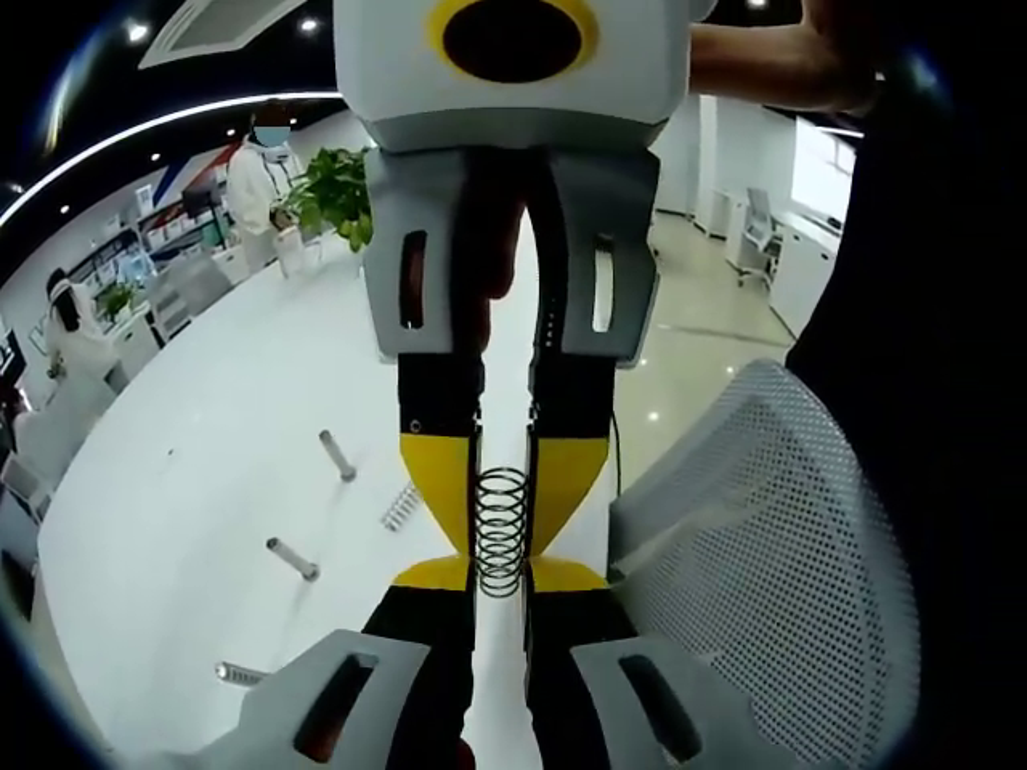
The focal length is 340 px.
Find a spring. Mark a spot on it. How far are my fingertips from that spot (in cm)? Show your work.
Where the fingertips would meet: at (514, 559), depth ≈ 11.6 cm
Spring: at (499, 530), depth ≈ 10.7 cm
Forward = object depth - fingertip depth = 10.7 - 11.6 = -0.9 cm
Right of the fingertips ≈ -0.5 cm
Down from the fingertips ≈ -1.6 cm
Distance = √(forward² + right² + down²) = √((-0.9)² + (-0.5)² + (-1.6)²) = 1.9 cm
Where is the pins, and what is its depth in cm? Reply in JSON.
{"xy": [337, 454], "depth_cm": 27.2}
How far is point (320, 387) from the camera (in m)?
0.40
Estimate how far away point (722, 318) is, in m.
2.04
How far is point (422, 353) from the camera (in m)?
0.09
